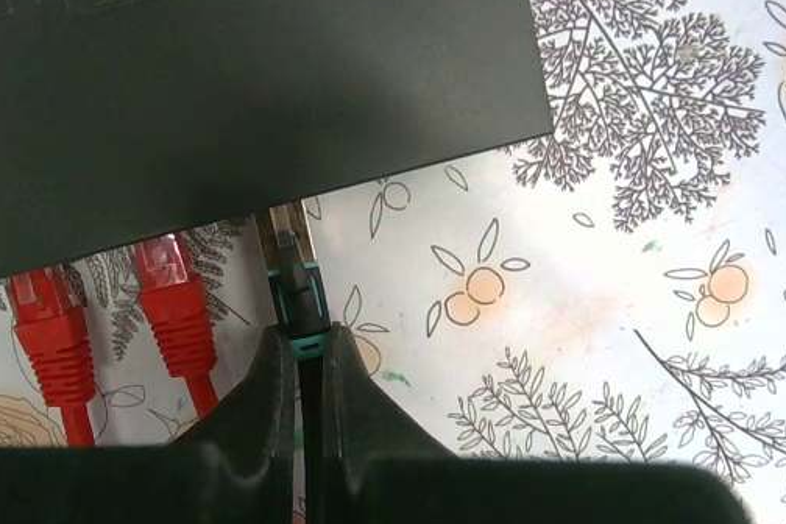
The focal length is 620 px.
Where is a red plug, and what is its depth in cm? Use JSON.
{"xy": [53, 336], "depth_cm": 13.9}
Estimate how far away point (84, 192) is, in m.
0.12
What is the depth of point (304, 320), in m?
0.14
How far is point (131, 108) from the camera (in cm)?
11.6
